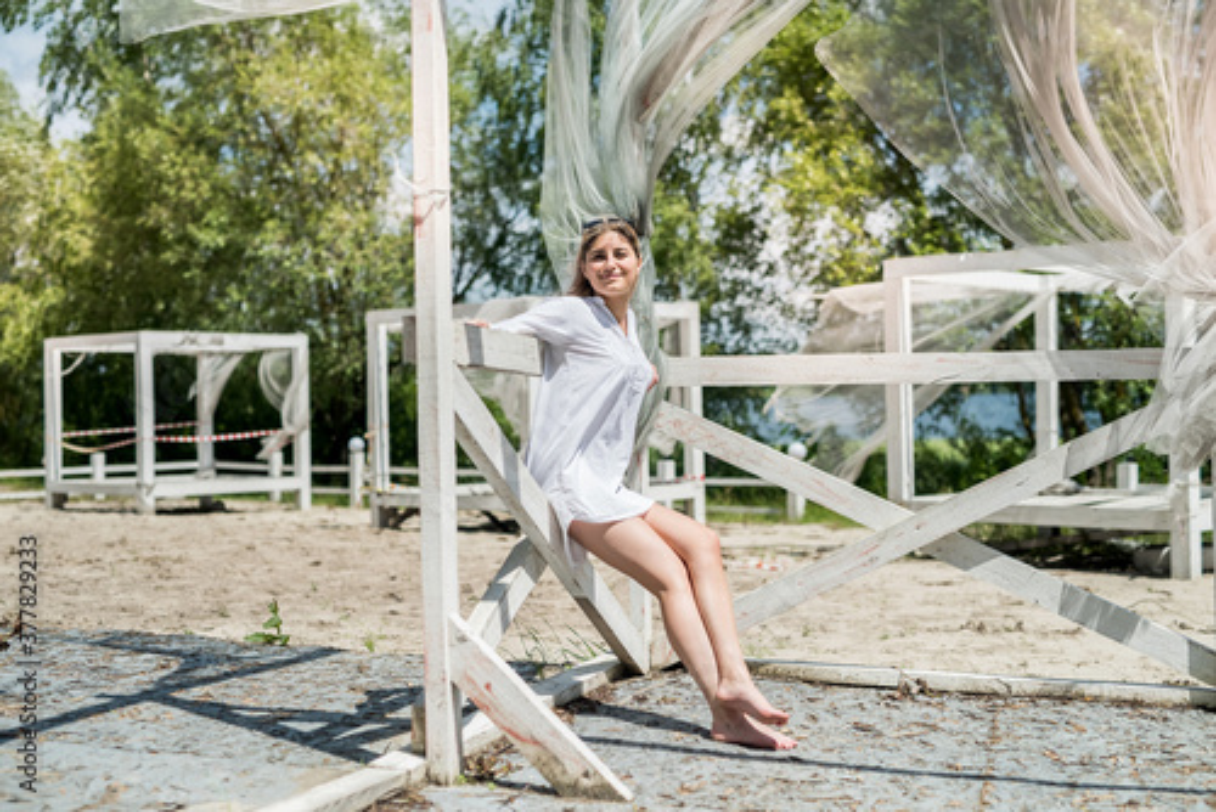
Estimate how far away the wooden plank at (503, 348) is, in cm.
373.8
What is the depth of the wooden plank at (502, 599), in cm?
400.8
